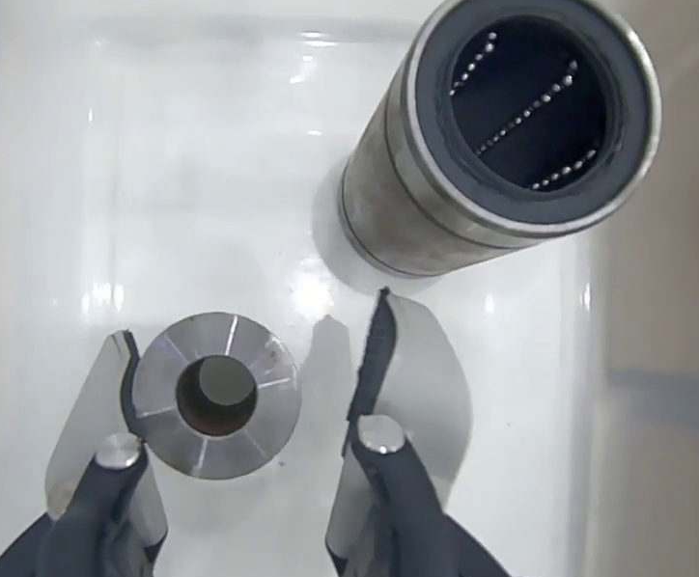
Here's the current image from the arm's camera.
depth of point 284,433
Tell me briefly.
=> Maybe 10.1 cm.
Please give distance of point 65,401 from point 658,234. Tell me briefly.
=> They're about 19.1 cm apart.
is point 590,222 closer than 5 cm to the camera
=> No
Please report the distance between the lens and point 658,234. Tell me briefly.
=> 14.8 cm or so.
